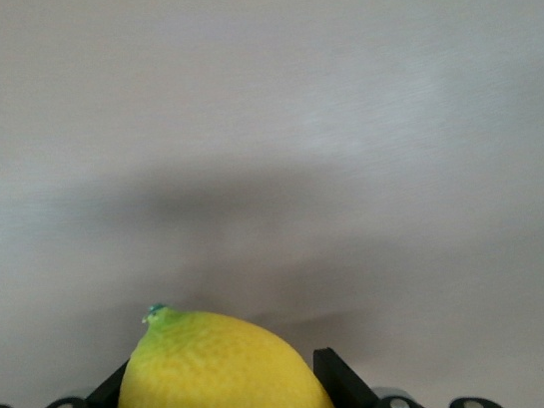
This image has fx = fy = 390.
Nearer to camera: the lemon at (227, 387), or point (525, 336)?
the lemon at (227, 387)
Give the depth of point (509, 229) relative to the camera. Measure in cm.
approx. 18.5 cm
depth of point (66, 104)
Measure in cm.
approx. 19.1 cm
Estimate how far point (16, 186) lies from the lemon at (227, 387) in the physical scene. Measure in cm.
approx. 16.3 cm
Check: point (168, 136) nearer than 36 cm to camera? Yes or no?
yes
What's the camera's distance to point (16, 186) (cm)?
approx. 19.7 cm
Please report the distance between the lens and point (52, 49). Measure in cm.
approx. 18.8 cm
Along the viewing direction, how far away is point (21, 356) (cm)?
approx. 20.9 cm
